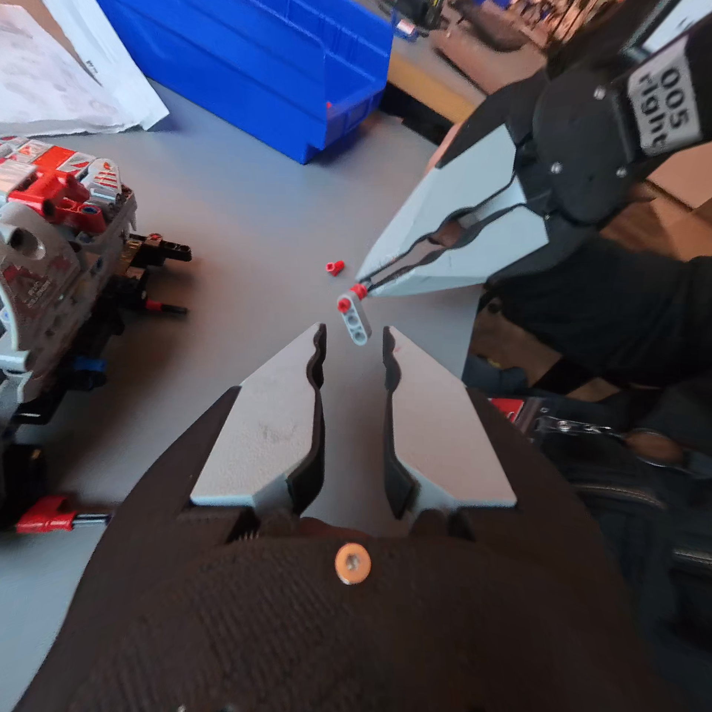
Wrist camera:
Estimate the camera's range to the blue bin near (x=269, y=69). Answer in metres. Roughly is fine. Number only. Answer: 0.26
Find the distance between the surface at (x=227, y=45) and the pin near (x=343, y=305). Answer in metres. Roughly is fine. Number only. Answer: 0.30
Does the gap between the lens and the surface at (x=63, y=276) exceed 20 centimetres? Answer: Nope
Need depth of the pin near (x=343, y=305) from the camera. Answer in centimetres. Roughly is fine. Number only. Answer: 14
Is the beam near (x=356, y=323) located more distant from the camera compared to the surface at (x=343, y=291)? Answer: Nope
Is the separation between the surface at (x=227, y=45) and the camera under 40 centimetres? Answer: Yep
